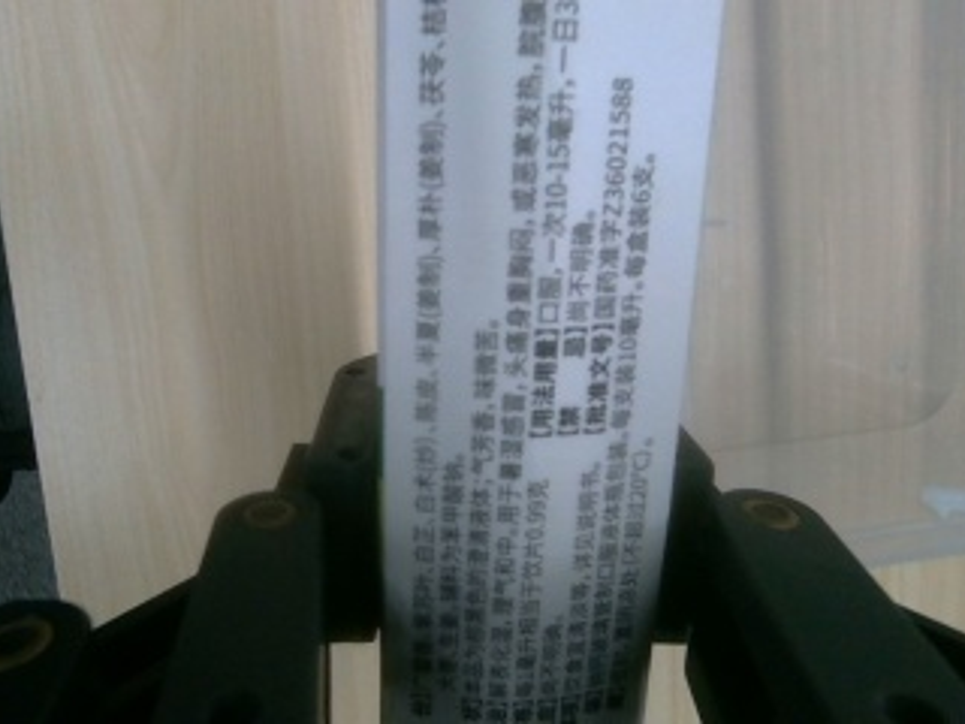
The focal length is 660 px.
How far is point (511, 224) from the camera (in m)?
0.061
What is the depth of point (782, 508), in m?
0.073
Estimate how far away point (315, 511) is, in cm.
7.2
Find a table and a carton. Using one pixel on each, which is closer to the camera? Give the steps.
Table: pixel (188, 303), depth ≈ 25.8 cm
Carton: pixel (541, 303), depth ≈ 6.3 cm
Comparison: 6.3 < 25.8
Closer to the camera: carton
